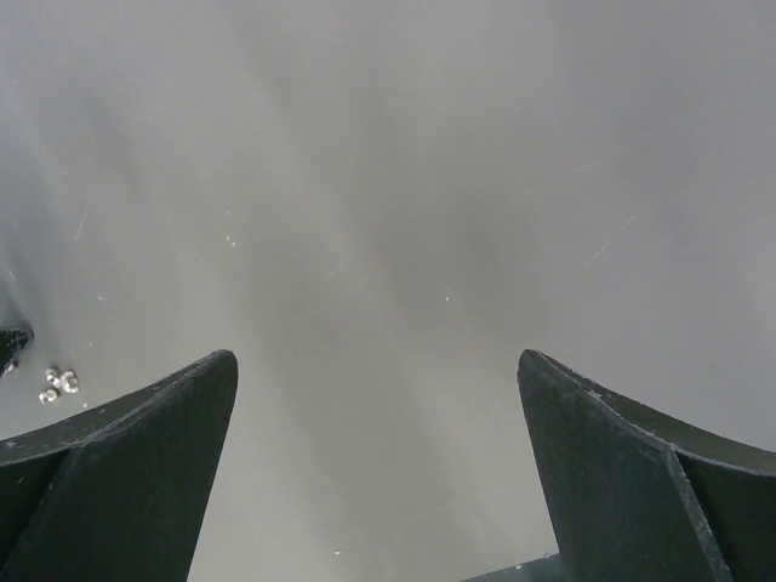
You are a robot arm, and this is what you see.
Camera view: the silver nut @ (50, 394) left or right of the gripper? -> left
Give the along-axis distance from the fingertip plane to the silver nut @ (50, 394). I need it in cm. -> 8
